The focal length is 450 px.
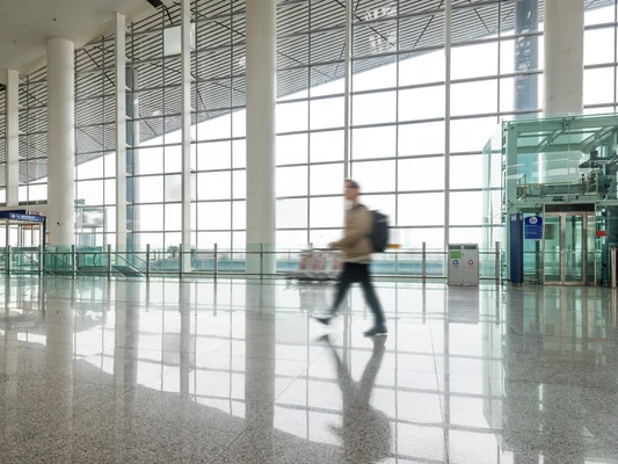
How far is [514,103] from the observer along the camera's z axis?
66.5ft

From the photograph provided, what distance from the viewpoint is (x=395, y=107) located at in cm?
2170

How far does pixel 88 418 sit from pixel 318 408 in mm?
1356

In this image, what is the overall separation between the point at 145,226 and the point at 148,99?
24.3 ft

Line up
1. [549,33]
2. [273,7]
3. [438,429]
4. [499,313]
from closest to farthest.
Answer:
[438,429], [499,313], [549,33], [273,7]

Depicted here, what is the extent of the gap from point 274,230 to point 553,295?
419 inches

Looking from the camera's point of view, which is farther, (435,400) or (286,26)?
(286,26)

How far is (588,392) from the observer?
313 centimetres

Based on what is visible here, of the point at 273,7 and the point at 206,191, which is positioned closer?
the point at 273,7

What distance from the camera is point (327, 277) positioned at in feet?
41.2

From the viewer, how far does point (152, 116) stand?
85.1 feet

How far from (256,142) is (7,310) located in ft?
38.9

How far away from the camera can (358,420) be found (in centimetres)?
260

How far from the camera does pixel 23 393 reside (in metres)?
3.04

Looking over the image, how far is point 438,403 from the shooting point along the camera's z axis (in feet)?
9.47

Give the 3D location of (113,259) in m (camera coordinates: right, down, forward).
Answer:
(-7.96, 1.11, 18.13)

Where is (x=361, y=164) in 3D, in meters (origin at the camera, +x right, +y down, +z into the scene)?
(2.55, -3.33, 22.12)

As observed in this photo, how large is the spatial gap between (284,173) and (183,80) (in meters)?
6.55

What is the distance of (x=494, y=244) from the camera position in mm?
14273

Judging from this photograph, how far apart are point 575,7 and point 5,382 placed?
58.2 ft

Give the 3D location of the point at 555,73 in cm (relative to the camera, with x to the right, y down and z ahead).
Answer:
(817, -524, 1503)

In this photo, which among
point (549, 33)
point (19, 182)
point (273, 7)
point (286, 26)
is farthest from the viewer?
point (19, 182)

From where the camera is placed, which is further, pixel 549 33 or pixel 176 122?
pixel 176 122
